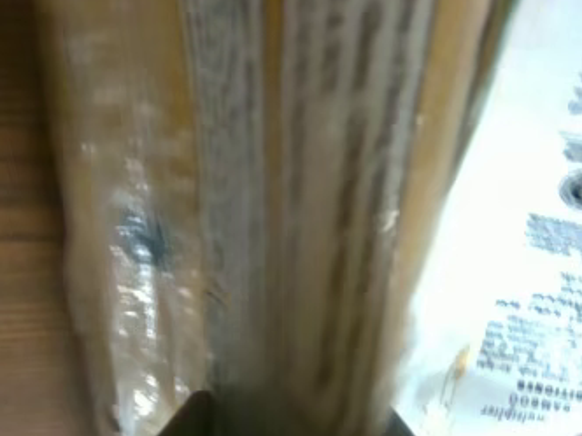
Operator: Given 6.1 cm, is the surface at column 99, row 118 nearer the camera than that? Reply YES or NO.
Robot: NO
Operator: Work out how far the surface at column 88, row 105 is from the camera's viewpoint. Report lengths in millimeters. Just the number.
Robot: 115
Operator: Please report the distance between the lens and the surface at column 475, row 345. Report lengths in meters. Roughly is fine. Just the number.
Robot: 0.14
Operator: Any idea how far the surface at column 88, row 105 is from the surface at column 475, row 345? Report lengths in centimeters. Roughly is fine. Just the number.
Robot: 10
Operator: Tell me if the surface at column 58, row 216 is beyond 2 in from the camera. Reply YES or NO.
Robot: YES
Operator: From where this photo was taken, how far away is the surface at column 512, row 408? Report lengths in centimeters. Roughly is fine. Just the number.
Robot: 15
